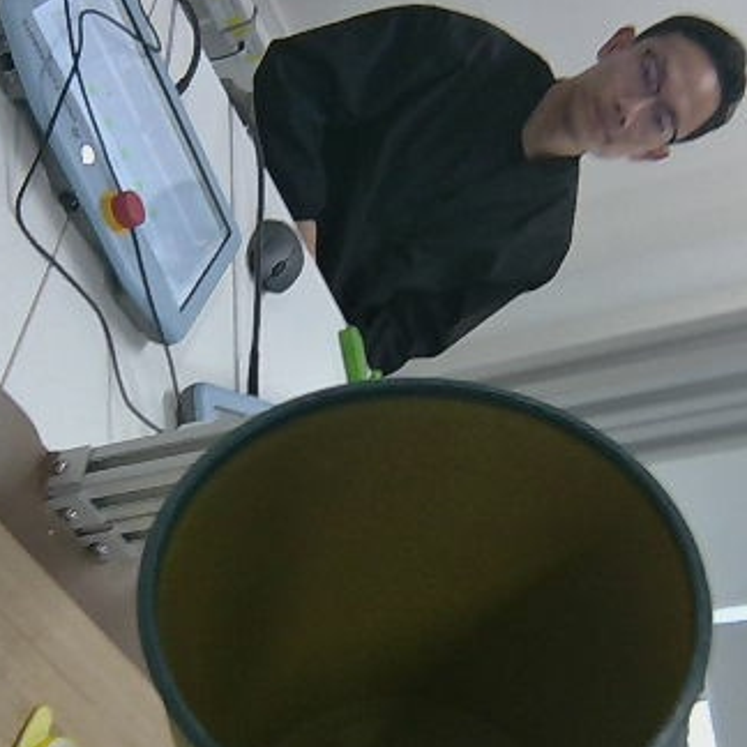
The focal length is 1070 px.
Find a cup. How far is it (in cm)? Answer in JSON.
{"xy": [425, 632], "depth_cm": 19.6}
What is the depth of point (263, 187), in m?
1.218
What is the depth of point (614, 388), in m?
0.478
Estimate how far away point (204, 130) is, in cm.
109.3
